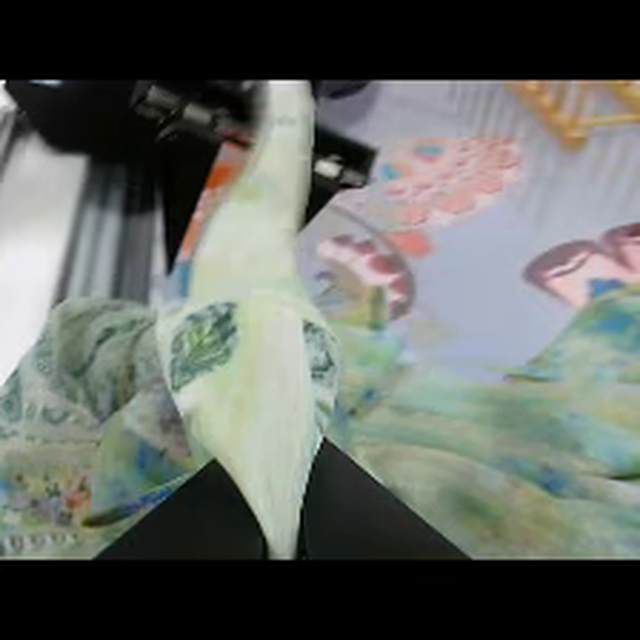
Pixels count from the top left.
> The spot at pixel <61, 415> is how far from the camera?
Approx. 39.5 cm.
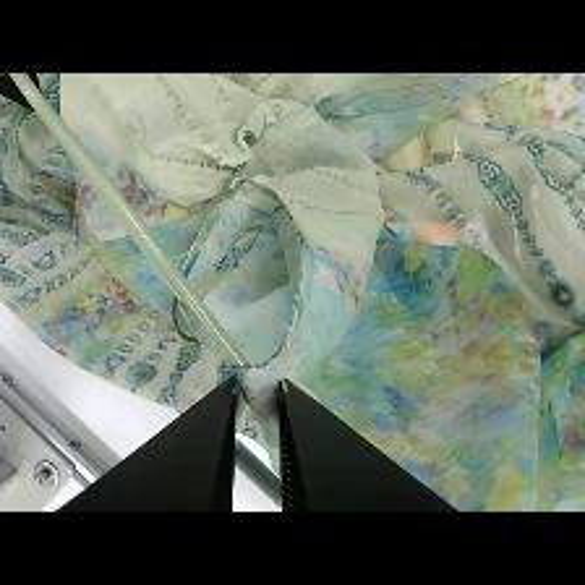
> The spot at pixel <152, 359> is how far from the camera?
Approx. 41.1 cm.
